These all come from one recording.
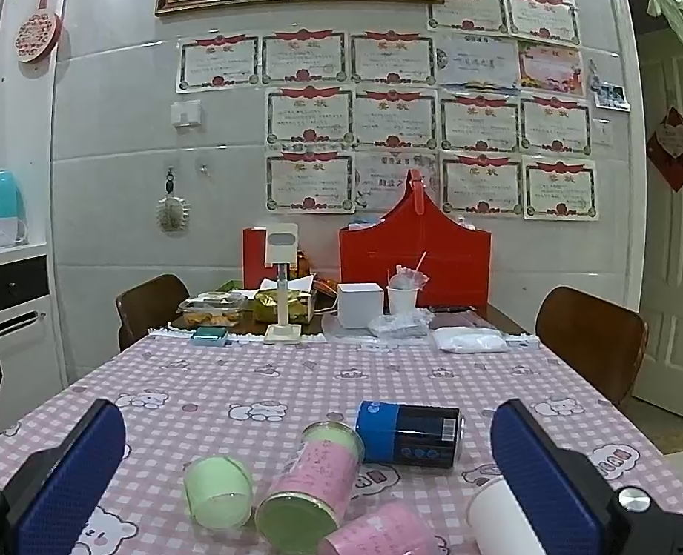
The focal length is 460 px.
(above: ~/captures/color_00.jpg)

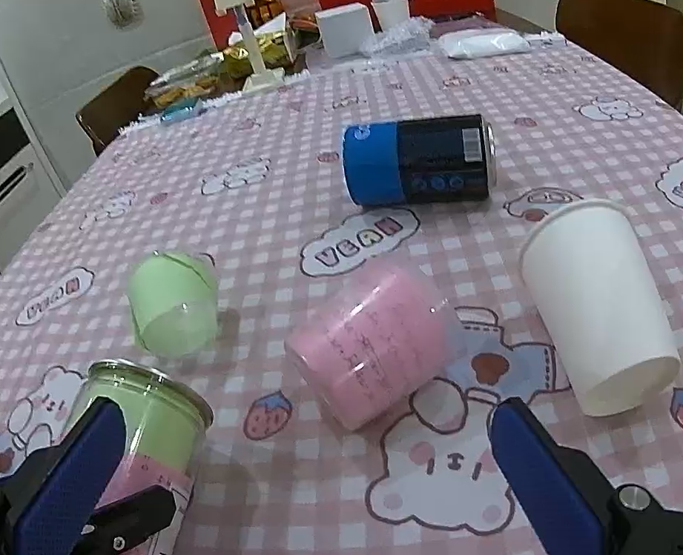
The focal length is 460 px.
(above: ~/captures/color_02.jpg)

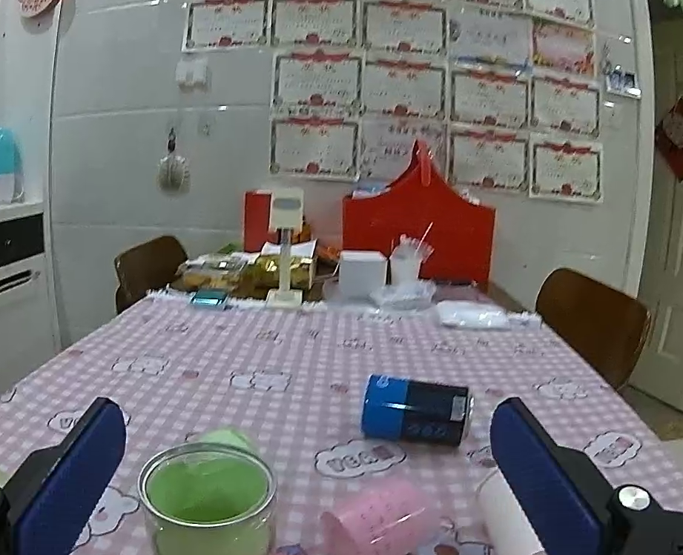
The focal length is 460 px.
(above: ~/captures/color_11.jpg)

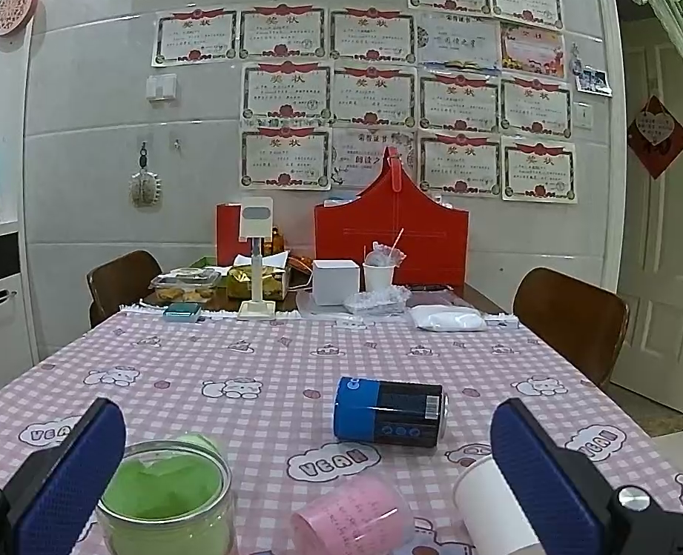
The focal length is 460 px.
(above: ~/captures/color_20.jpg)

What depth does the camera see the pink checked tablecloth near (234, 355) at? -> 0.69m
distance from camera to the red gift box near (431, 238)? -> 1.20m
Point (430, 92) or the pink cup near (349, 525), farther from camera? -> point (430, 92)
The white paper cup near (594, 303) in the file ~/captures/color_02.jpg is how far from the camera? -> 0.18m
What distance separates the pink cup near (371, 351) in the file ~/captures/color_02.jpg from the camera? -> 0.20m
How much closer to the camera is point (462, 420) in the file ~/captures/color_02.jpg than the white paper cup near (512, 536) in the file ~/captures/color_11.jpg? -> 0.06m
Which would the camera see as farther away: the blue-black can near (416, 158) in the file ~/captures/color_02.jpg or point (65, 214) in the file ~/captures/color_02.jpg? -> point (65, 214) in the file ~/captures/color_02.jpg
